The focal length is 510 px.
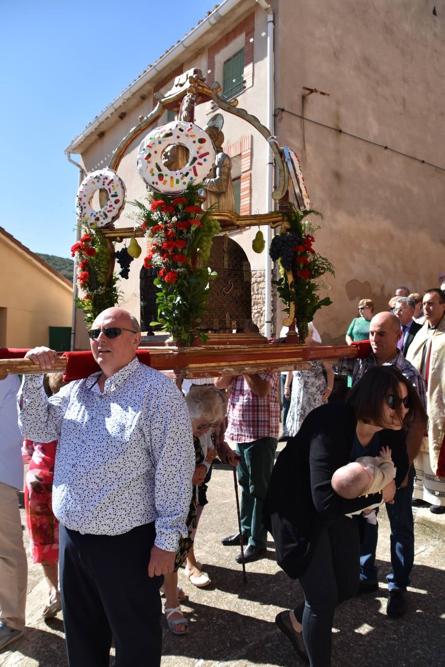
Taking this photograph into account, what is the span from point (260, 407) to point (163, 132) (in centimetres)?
214

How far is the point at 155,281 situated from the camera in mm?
3182

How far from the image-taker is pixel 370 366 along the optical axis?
3.56 metres

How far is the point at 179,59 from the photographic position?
11.5 metres

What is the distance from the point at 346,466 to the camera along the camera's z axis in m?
2.14

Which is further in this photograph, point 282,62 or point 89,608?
point 282,62

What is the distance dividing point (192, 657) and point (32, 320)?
14.7 m

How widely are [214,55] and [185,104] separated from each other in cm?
788

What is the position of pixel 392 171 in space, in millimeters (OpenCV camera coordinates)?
(3798, -3635, 11328)

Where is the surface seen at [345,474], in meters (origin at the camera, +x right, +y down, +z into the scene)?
(0.51, 0.59, 2.11)

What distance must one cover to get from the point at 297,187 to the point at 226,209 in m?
0.89

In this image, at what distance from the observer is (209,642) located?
2824 millimetres

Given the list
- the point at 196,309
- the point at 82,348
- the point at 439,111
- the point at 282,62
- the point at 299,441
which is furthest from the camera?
the point at 82,348

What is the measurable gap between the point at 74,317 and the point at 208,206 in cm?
1046

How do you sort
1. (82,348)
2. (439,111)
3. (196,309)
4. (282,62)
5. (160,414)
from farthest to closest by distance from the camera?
(82,348) → (439,111) → (282,62) → (196,309) → (160,414)

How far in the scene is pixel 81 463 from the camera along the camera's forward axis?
2.01 m

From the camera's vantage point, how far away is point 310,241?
399 cm

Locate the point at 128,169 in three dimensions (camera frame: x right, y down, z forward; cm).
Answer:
(-250, -436, 1348)

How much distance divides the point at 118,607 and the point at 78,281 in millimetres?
3055

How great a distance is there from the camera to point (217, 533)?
4293 millimetres

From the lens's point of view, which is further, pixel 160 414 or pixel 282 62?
pixel 282 62

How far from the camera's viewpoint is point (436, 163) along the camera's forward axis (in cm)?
1230
